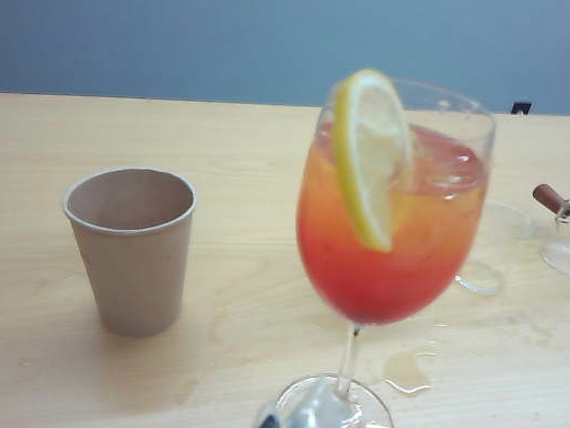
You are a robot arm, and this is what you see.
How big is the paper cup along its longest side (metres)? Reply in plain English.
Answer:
It measures roughly 0.109 meters.
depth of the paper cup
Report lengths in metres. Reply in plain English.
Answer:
It's roughly 0.281 meters from the lens.
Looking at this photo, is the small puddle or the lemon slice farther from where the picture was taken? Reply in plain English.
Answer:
The small puddle sits farther back.
